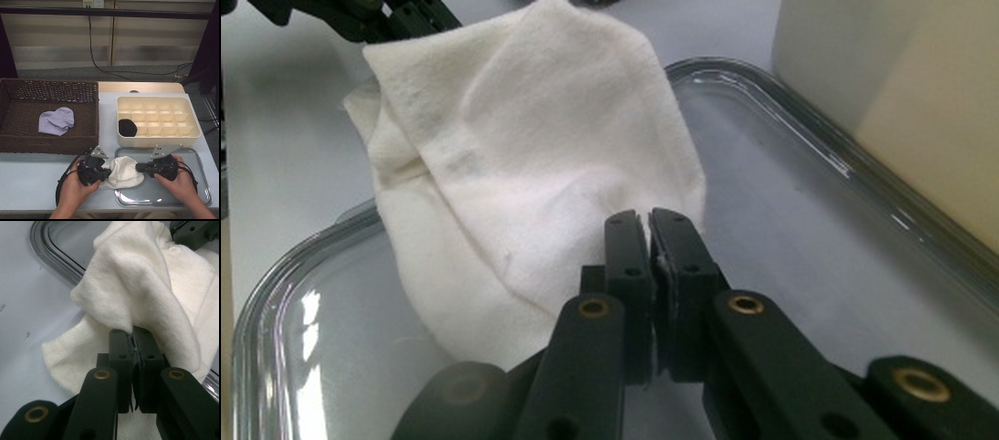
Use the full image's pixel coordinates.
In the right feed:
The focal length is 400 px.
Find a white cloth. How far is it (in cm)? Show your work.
Pixel: (534, 156)
Opposite edges: (385, 224), (684, 127)
Span in pixels = √((684 - 385)² + (224 - 127)²) = 314 px
Actual span ≈ 8.8 cm
Distance = focal length × actual span / span in pixels = 400 × 8.8 / 314 = 11.2 cm
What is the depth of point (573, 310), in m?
0.06
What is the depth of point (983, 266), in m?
0.11
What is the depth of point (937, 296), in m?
0.11
